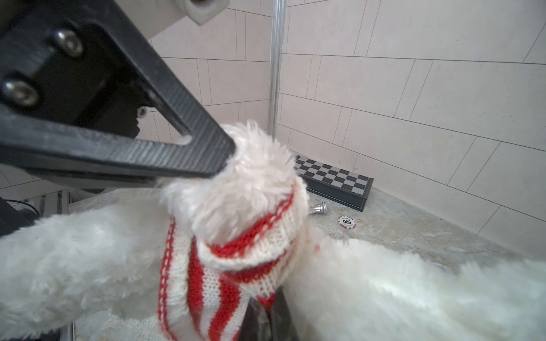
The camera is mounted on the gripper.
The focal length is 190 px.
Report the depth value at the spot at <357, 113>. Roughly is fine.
Approximately 61 cm.
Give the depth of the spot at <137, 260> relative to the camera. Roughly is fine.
Roughly 9 cm.
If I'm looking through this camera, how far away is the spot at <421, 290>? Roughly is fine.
Looks like 7 cm.
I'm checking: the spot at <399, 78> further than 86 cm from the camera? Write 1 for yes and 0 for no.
0
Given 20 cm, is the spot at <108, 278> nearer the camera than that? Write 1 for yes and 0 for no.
1
